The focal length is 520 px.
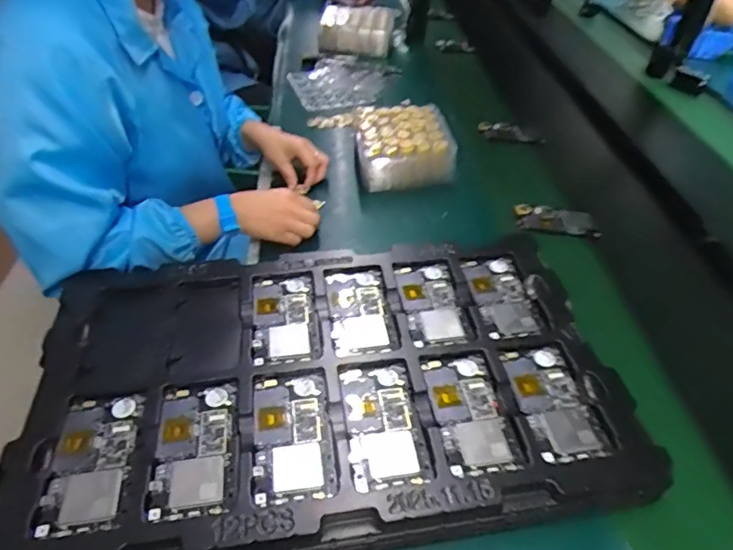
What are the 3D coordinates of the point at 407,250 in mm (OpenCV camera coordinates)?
(51, -31, 648)

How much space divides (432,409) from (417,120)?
1.681ft

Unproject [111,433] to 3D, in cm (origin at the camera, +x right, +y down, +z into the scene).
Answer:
(-22.7, 14.1, 46.1)

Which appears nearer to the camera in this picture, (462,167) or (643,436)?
(643,436)

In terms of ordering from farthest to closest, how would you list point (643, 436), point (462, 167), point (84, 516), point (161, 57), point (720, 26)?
1. point (720, 26)
2. point (462, 167)
3. point (161, 57)
4. point (643, 436)
5. point (84, 516)

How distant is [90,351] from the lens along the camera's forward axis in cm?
53.0

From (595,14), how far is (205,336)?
153.0 cm

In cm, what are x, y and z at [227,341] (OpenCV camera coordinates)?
(-14.4, 6.9, 54.1)

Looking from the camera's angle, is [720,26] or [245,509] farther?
[720,26]

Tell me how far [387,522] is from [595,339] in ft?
1.05

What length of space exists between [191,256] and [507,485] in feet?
1.48

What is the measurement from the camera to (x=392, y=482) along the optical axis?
0.43 metres

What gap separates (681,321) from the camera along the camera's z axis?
60.0cm

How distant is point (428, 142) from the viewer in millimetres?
795

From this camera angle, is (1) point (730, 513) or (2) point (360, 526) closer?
(2) point (360, 526)

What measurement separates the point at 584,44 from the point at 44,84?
1.34 metres

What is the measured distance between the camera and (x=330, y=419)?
0.48m

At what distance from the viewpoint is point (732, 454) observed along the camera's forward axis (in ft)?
1.75

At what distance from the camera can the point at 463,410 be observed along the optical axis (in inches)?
19.21

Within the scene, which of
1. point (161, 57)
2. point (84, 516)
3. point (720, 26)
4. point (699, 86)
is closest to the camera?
point (84, 516)

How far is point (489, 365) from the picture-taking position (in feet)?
1.73

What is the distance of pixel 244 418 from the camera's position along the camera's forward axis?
0.47 metres

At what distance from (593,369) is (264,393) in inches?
12.84
